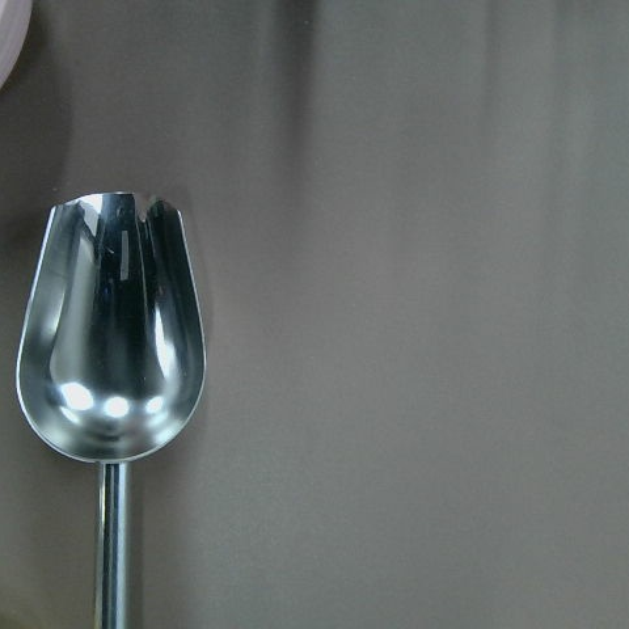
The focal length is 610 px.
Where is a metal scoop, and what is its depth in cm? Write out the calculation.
Location: (110, 370)
Endpoints: (24, 410), (191, 410)
Span in pixels = 191 − 24 = 167 px
Actual span ≈ 8.4 cm
Depth = focal length × actual span ÷ span in pixels = 610 × 8.4 ÷ 167 = 30.7 cm
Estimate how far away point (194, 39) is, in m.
0.344
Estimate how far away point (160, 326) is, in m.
0.328
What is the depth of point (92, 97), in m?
0.343
